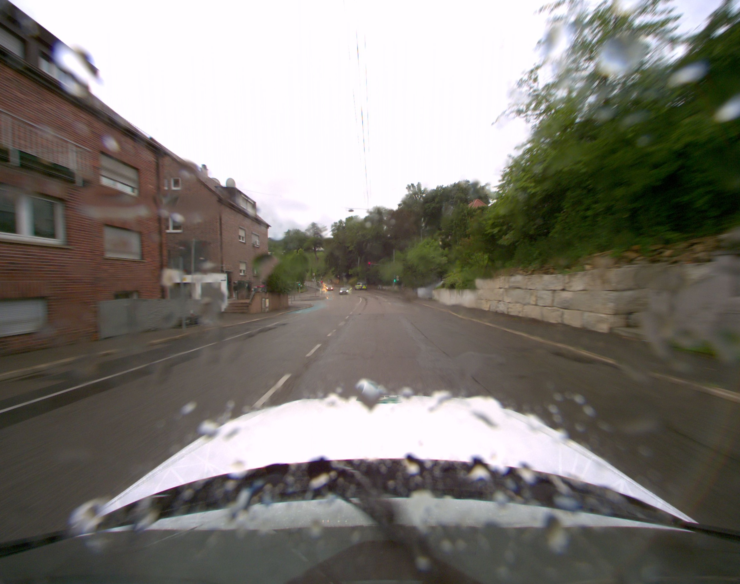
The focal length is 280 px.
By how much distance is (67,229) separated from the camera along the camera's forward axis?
8.02 metres

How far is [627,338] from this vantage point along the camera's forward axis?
7609mm

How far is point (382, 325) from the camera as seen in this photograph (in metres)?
12.0

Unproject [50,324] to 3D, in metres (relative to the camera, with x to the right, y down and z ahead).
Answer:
(-8.88, 0.91, 7.59)

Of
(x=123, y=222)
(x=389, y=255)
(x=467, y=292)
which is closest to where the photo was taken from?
(x=123, y=222)

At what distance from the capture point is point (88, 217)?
855cm

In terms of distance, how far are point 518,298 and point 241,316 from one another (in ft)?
53.9

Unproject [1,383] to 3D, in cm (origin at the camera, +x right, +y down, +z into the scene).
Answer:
(-702, 172, 521)

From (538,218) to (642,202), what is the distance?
6946mm

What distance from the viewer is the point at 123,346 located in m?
8.02

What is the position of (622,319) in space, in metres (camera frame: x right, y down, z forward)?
(7.47, 0.87, 8.36)

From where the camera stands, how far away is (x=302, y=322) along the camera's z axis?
14252 mm

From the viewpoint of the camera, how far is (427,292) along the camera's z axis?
38307 millimetres

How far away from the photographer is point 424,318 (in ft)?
48.3

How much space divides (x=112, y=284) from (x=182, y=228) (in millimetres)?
9766

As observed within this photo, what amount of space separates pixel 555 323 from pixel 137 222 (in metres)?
18.5

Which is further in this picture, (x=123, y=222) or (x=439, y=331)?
(x=123, y=222)

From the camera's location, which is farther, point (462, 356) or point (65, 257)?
point (65, 257)

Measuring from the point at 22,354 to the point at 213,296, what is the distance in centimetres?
1217

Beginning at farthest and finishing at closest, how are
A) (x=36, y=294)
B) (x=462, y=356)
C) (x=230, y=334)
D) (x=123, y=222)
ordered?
(x=123, y=222), (x=230, y=334), (x=36, y=294), (x=462, y=356)

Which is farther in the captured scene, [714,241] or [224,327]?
[224,327]

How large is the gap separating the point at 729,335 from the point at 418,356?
6146mm

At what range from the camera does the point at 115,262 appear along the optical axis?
11.6m
